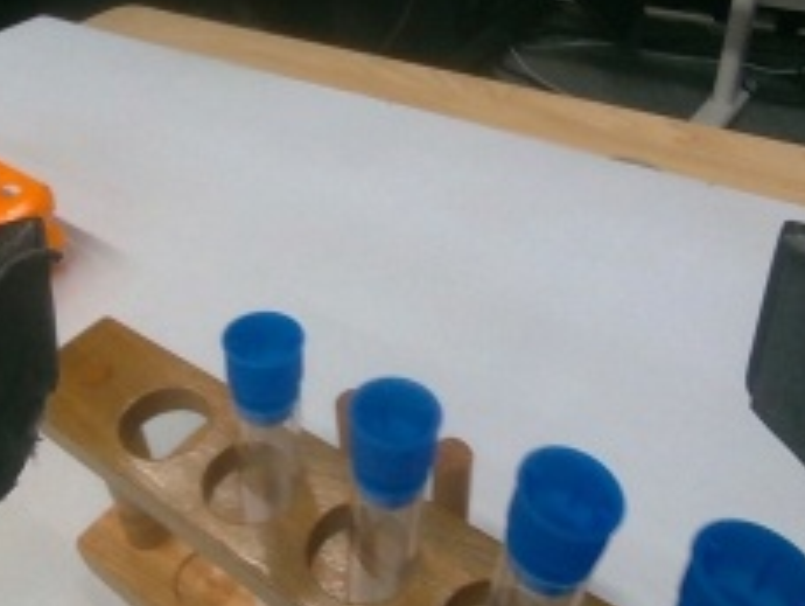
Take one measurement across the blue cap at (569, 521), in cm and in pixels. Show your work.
True size ≈ 1.6 cm
Edges: (509, 521), (621, 521)
Apparent size = 621 - 509 = 112 px
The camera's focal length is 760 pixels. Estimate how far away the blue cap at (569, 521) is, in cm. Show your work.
Depth = focal length * true size / apparent size = 760 * 1.6 / 112 = 10.9 cm
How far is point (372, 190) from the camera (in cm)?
41.7
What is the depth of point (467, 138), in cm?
45.5
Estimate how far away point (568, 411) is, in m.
0.281
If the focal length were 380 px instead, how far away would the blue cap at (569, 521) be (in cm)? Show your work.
Depth = focal length * true size / apparent size = 380 * 1.6 / 112 = 5.4 cm
